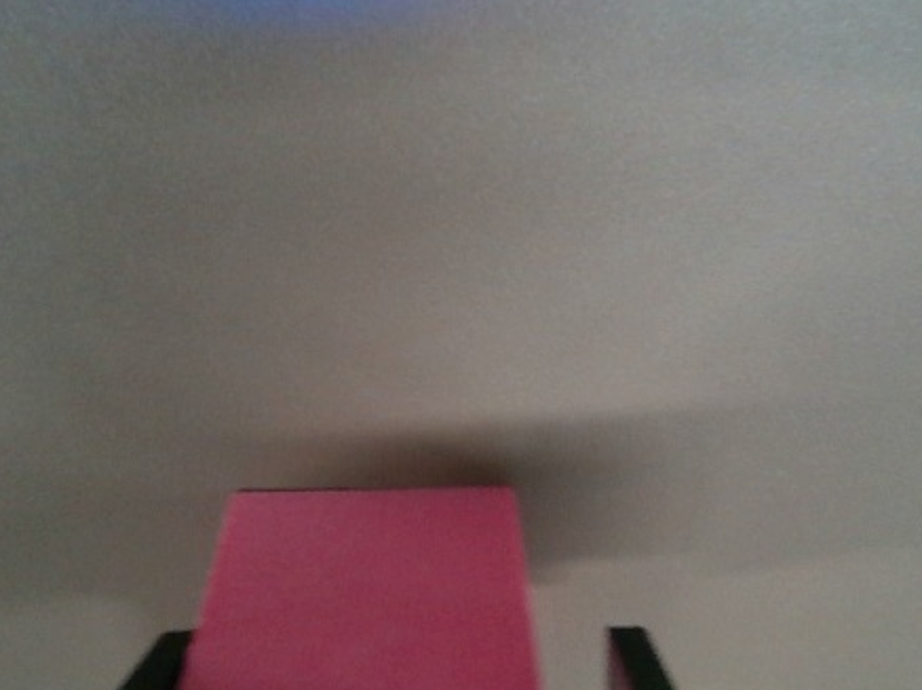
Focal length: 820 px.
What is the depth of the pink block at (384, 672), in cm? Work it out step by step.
Physical size ≈ 5.7 cm
Endpoints: (184, 672), (534, 672)
Size in the image = 534 − 184 = 350 px
Depth = focal length × physical size ÷ size in the image = 820 × 5.7 ÷ 350 = 13.4 cm
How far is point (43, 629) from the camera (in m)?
0.187
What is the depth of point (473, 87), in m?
0.128
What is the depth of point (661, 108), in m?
0.131
